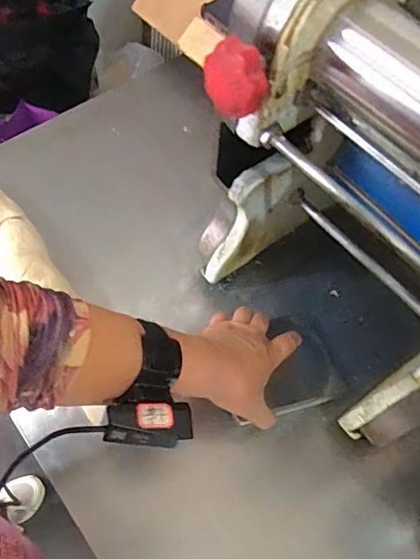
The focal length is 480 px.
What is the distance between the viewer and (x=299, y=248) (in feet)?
2.087

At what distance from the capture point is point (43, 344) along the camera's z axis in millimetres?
311

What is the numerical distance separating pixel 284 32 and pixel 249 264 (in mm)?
332

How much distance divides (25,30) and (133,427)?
0.800m

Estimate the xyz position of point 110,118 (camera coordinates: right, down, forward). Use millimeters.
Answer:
(-156, -232, 727)

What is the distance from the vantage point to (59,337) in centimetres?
31.8

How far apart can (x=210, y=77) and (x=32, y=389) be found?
0.783 ft

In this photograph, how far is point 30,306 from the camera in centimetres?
31.2

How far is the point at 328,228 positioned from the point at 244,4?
0.808ft

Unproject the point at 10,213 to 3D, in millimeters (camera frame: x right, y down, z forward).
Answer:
(-238, -74, 544)

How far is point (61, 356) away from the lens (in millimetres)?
318

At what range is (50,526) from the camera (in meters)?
1.114

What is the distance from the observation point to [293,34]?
317mm

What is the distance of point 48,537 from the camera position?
3.599 ft

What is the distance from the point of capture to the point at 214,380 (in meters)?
0.431

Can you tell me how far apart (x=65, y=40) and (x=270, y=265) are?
612 millimetres

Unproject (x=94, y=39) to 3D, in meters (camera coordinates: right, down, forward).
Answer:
(-0.239, -0.462, 0.977)
